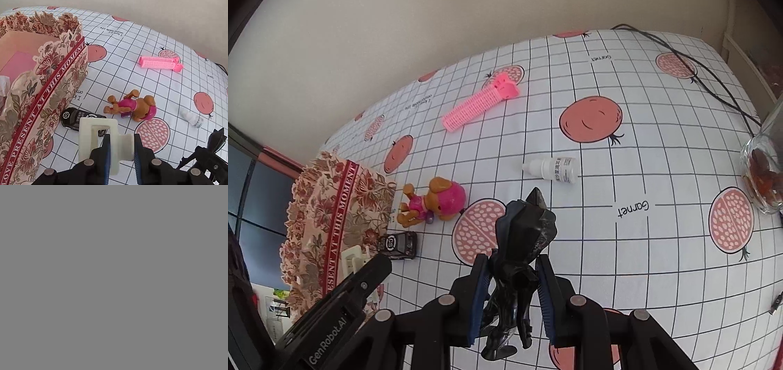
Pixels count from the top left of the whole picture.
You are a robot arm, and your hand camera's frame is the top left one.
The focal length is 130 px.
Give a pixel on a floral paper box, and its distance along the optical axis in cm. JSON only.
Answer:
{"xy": [21, 94], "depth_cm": 9.8}

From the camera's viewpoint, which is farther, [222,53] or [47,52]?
[222,53]

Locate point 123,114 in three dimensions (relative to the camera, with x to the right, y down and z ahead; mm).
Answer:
(14, 35, 203)

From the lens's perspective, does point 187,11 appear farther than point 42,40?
Yes

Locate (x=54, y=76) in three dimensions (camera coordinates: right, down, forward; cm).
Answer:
(-7.0, -1.9, 14.1)

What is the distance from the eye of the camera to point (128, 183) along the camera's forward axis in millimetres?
161

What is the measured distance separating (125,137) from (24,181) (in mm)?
153

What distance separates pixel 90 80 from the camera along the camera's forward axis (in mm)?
246

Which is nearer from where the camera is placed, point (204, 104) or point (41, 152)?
point (41, 152)

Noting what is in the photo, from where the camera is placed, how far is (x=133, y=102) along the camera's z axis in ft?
0.62

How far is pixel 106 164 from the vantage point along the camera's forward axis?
0.07 meters

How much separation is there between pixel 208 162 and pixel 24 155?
21.3 cm

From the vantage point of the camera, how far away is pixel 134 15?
1.371 feet

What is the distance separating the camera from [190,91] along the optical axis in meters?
0.27

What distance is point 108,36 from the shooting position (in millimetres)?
320

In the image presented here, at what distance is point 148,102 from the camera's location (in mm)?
190

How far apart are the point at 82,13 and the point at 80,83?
29.9 cm

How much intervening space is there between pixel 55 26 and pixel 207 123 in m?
0.36

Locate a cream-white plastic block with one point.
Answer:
[97,134]
